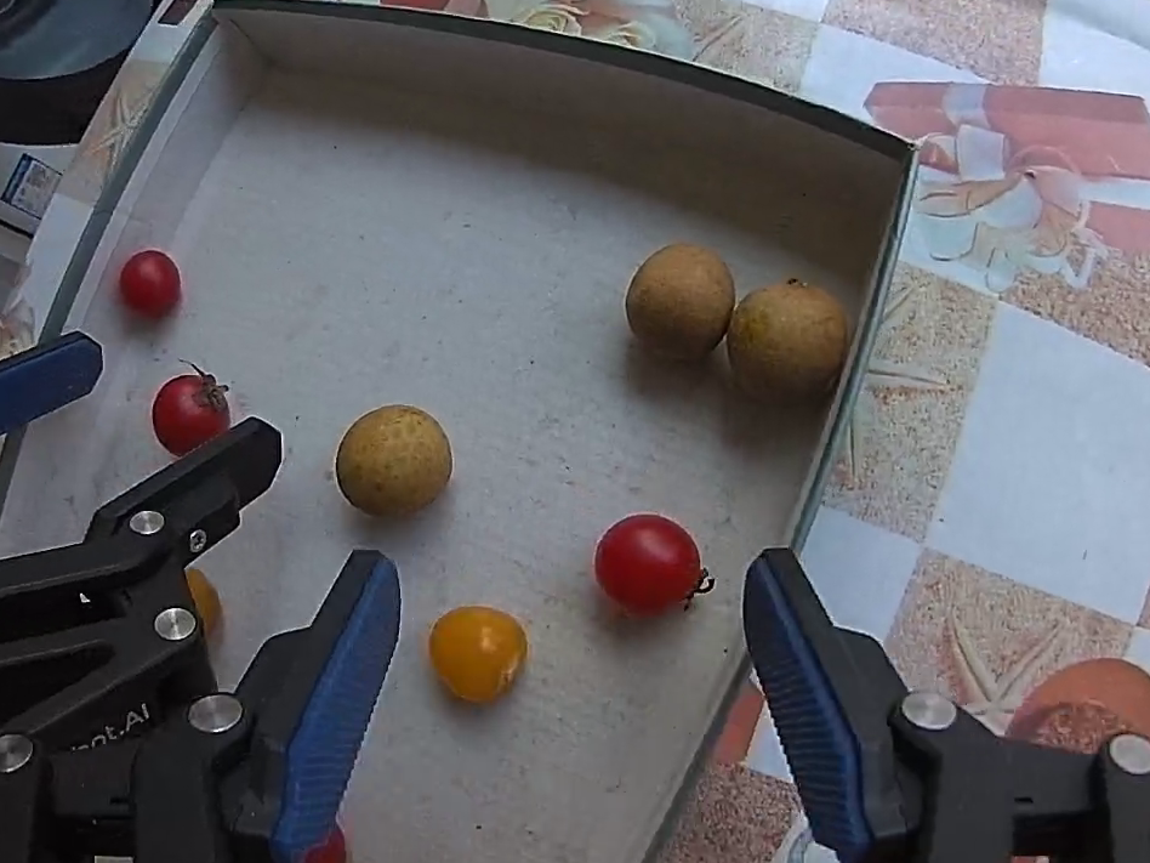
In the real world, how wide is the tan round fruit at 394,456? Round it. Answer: I'd say 3cm.
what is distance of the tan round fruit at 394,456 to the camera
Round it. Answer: Around 16cm.
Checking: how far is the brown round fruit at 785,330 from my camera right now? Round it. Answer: About 15cm.
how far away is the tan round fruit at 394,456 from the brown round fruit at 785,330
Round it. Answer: It's about 9cm.
